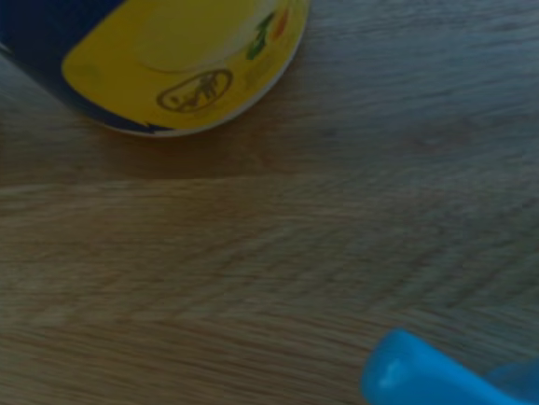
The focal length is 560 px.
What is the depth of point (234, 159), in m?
0.20
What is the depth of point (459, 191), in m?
0.20
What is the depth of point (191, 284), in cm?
19.7
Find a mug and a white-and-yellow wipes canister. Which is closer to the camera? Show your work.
Mug: at (452, 401), depth ≈ 10.1 cm
White-and-yellow wipes canister: at (171, 55), depth ≈ 13.7 cm
Depths: 10.1 < 13.7
Closer: mug
